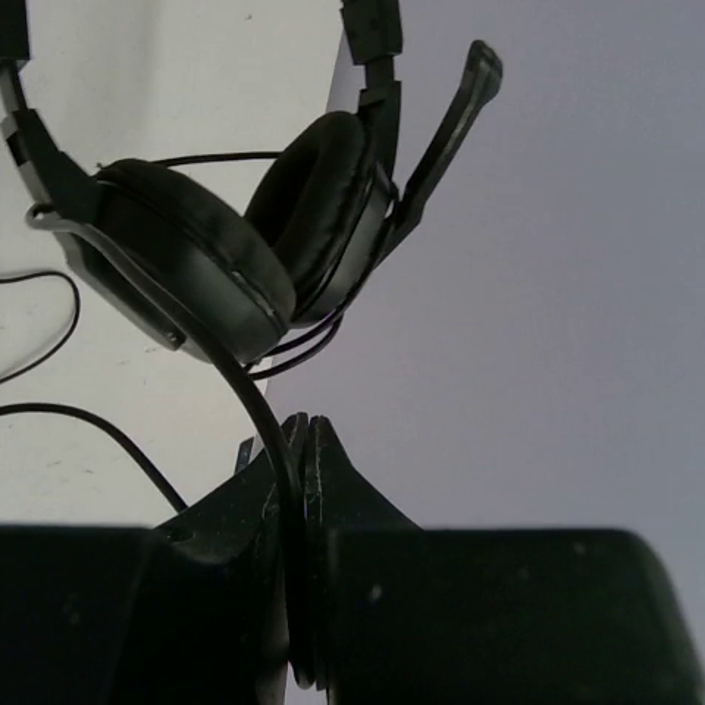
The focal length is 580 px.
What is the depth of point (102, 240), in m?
0.19
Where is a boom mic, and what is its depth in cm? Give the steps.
Pixel: (450, 125)
Edges: (407, 235), (492, 50)
Size in pixels = √((492 − 407)² + (235 − 50)²) = 204 px
Real size ≈ 7.9 cm
Depth = focal length × real size ÷ size in pixels = 580 × 7.9 ÷ 204 = 22.5 cm
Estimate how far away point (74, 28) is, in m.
0.38
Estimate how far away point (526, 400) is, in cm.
64.2
